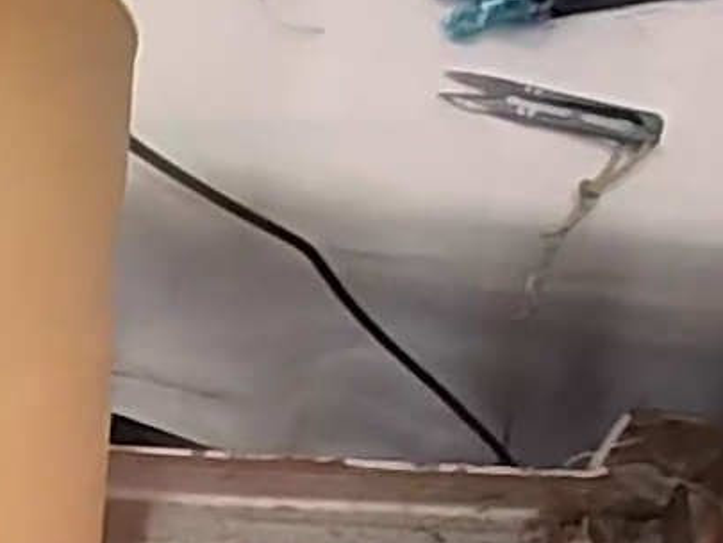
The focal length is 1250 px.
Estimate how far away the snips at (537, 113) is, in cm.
59.4
